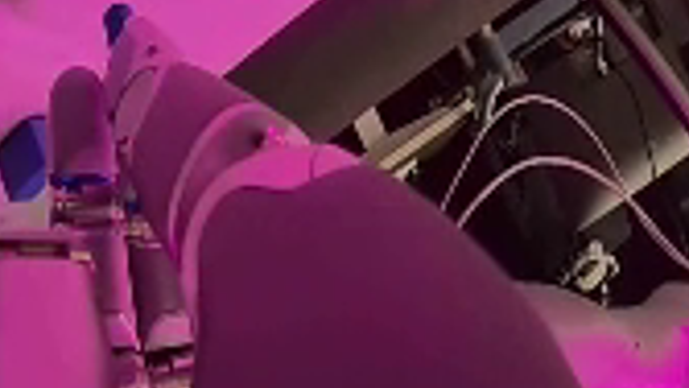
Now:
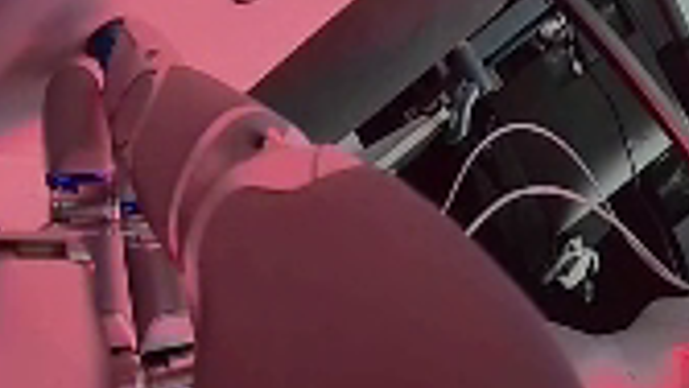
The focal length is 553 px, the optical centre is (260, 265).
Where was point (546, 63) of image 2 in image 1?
[572, 62]
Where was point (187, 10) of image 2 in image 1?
out of view
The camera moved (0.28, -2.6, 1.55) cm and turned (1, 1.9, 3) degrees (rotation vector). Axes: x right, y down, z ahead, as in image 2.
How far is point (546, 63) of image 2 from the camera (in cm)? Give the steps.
Match in image 1: (572, 62)
Lens distortion: too large to triangulate
Depth ≈ 130.2 cm
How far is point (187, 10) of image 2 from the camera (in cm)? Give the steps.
Match in image 1: out of view, so can't triangulate
Depth ≈ 15.3 cm
